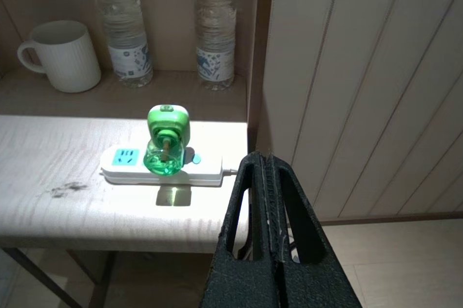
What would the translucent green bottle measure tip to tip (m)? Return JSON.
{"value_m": 0.084}
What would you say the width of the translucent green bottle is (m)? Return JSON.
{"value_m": 0.044}
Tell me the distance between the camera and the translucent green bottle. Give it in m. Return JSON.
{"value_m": 0.371}
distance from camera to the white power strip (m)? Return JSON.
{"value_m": 0.418}
